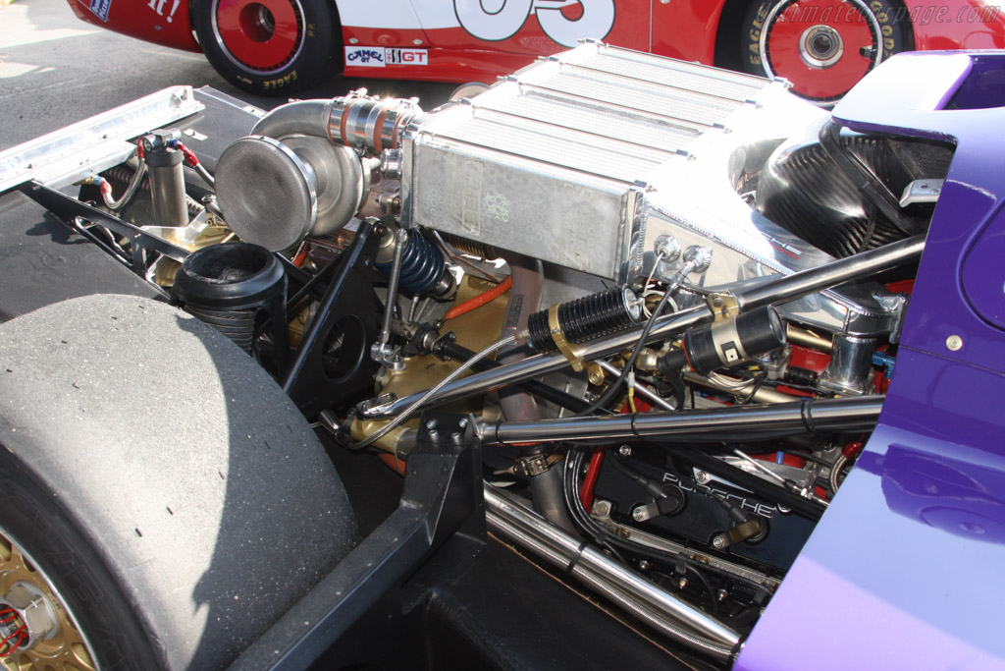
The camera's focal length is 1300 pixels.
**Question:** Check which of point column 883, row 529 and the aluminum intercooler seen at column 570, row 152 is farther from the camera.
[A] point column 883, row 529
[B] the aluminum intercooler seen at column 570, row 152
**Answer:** B

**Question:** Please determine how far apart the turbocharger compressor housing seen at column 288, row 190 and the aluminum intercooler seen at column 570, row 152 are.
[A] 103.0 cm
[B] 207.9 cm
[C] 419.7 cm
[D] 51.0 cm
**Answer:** D

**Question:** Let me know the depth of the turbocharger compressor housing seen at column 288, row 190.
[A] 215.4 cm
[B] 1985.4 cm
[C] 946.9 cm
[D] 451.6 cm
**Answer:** A

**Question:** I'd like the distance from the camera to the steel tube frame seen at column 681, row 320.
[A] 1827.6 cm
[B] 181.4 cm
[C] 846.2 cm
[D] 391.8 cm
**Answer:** B

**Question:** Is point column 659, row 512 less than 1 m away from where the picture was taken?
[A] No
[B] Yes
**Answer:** A

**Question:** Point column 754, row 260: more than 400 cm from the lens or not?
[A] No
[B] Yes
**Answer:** A

